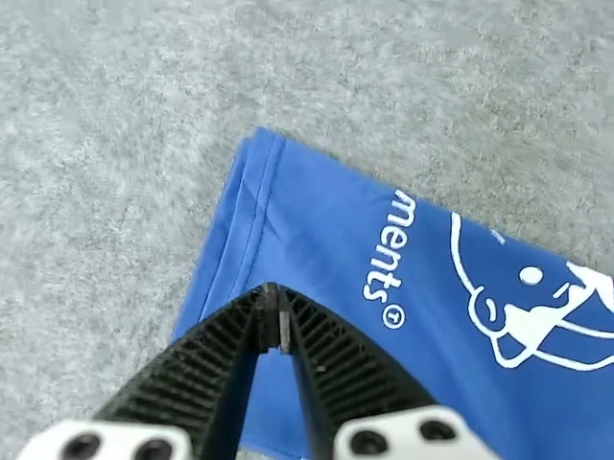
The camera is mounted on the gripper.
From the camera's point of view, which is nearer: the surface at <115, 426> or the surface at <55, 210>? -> surface at <115, 426>
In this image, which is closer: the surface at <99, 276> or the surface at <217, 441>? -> surface at <217, 441>
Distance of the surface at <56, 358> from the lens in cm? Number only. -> 23.3
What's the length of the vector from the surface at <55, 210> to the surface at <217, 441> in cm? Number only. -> 19.9
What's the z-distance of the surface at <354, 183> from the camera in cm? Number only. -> 23.7
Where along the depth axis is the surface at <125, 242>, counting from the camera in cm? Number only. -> 23.7
